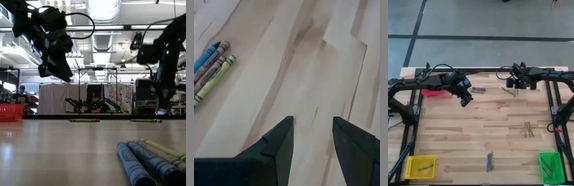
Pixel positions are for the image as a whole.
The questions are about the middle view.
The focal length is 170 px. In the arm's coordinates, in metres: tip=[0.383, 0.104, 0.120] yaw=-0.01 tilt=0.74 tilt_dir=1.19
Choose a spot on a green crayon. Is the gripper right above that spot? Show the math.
Green crayon: at (213, 82)
Going straight down, the gripper lands at: (277, 138)
Error right in the image ≈ -0.086 m
Error up in the image ≈ 0.066 m
Image right, in the arm's axes = (cos(yaw), sin(yaw)) = (cos(-0.01), sin(-0.01)) = (1.000, -0.010)
Image up, in the arm's axes = (-sin(yaw), cos(yaw)) = (0.010, 1.000)
Move = error right · image right + error up · image up = -0.086 · (1.000, -0.010) + 0.066 · (0.010, 1.000) = (-0.085, 0.067) m
Target = tip + move = (0.383, 0.104) + (-0.085, 0.067) = (0.298, 0.171) m
Distance to move = √((-0.085)² + 0.067²) = 0.108 m
Lined up (within 0.02 m)? 0.108 ≥ 0.02, so no
